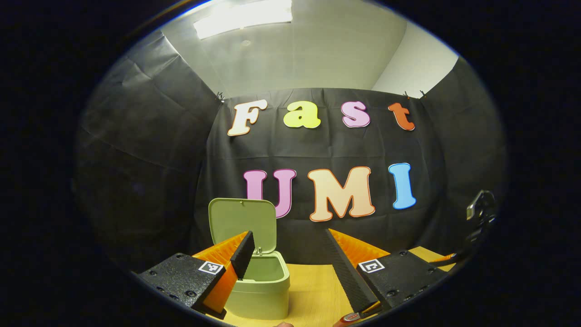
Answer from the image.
> How far from the camera would you say point (329, 184) is?
roughly 27.8 in
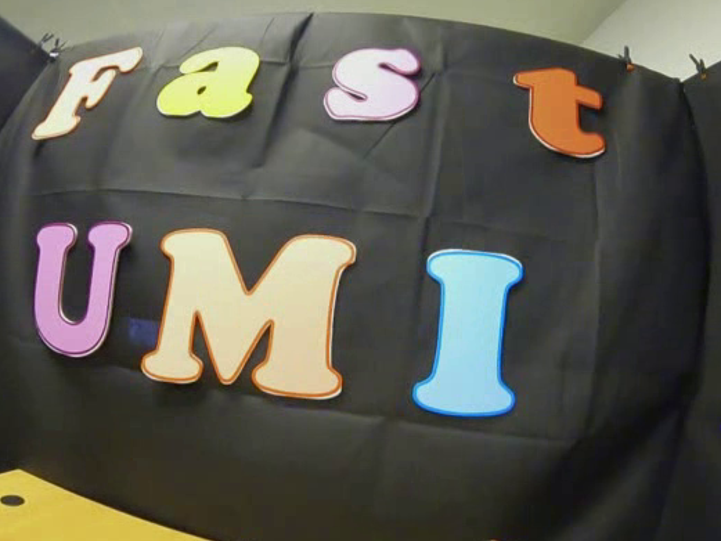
> How far from the camera would you say point (152, 49) is?
roughly 37.3 in
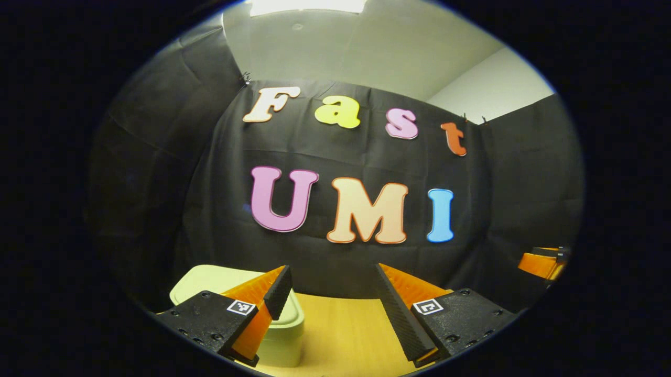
> How far from the camera would you say point (471, 223) is?
roughly 24.4 in
